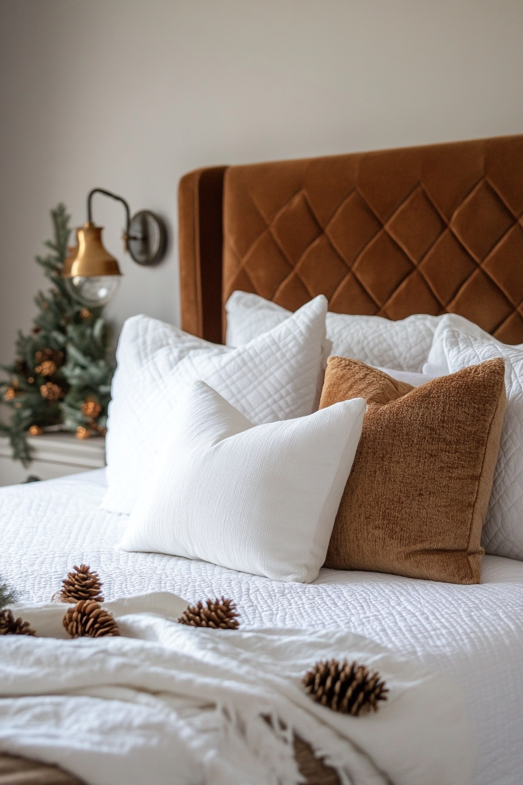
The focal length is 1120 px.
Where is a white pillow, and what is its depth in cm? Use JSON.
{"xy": [248, 487], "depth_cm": 218.8}
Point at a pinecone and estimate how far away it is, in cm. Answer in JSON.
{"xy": [345, 687], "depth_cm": 168.5}
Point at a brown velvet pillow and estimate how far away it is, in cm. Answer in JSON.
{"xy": [417, 470], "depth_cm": 219.9}
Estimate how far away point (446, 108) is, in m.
3.243
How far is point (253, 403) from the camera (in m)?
2.674
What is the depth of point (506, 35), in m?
3.094
